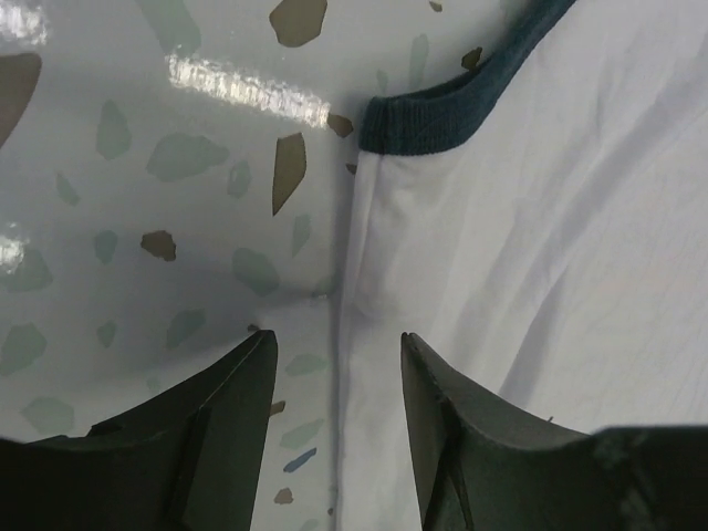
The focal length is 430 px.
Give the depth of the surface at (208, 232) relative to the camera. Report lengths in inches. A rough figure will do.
5
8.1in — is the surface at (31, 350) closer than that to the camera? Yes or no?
Yes.
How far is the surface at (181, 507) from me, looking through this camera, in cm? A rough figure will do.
7
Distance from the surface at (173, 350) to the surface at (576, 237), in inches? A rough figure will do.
8
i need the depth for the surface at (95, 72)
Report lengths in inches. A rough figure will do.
4
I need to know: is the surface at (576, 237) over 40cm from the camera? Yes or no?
No.
